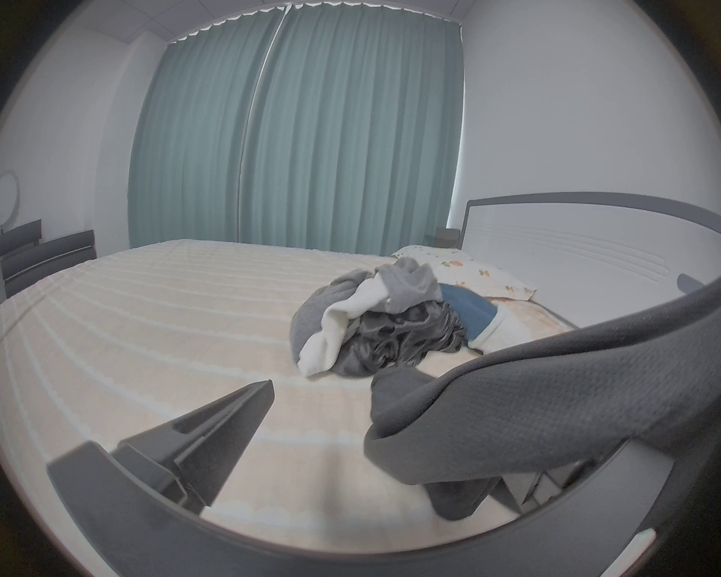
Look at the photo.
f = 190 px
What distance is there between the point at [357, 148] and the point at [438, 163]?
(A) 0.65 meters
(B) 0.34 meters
(A) 0.65 meters
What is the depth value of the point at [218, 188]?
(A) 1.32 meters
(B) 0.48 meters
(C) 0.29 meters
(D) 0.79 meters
(A) 1.32 meters
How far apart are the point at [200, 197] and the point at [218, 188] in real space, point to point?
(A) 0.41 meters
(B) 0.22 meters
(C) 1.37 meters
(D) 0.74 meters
(B) 0.22 meters
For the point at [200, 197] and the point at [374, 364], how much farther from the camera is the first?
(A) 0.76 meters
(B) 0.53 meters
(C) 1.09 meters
(C) 1.09 meters
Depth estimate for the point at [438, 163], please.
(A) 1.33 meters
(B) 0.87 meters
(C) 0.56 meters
(A) 1.33 meters
